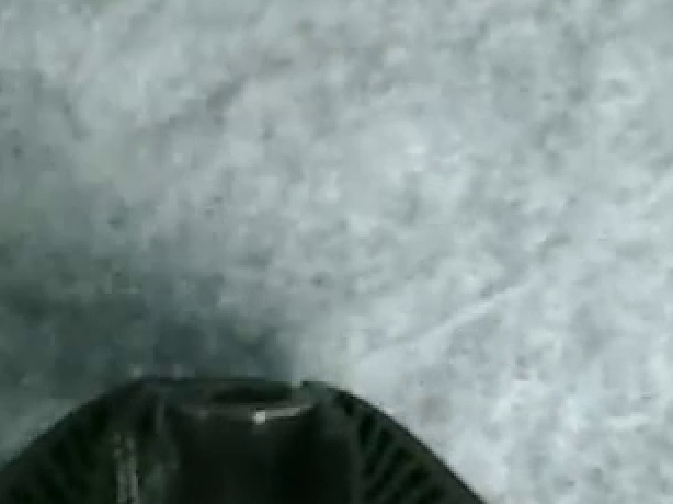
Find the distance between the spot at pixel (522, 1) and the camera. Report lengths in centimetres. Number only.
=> 13
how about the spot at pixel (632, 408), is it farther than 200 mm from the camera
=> no
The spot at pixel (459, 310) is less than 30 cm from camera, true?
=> yes
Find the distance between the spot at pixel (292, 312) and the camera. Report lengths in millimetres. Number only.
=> 127
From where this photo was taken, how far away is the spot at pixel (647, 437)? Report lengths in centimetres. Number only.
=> 13
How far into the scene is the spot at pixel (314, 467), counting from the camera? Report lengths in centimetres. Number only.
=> 11
